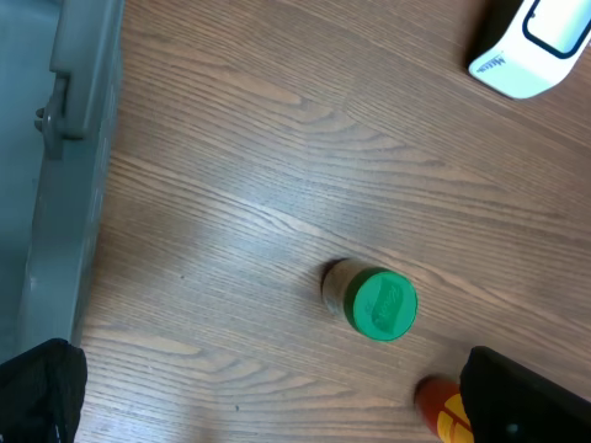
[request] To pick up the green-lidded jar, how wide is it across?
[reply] I'd put it at 5.9 centimeters.
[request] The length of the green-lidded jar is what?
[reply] Approximately 9.9 centimeters.
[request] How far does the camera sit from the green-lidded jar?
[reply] Around 36.0 centimeters.
